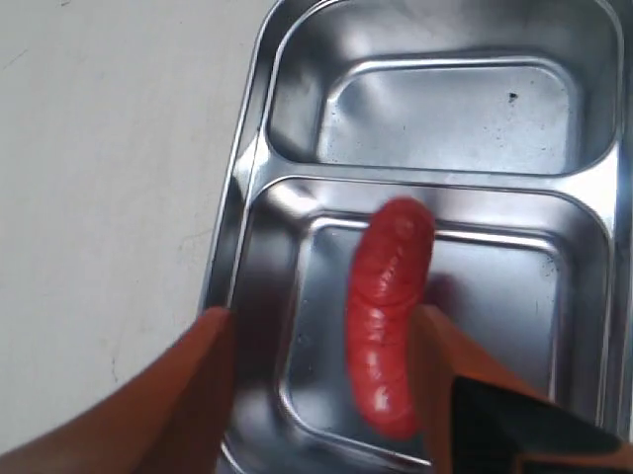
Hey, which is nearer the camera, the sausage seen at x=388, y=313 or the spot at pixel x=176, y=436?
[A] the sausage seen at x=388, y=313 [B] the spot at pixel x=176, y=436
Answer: B
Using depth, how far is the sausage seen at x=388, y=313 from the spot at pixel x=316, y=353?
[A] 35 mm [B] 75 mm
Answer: B
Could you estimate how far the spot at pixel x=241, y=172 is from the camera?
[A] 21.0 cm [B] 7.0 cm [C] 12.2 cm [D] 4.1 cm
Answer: A
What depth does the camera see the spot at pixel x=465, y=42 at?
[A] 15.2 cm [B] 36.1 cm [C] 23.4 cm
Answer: C
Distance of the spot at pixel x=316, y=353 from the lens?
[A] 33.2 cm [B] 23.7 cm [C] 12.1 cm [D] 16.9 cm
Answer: B
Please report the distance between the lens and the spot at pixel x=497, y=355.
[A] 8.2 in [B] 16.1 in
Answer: A
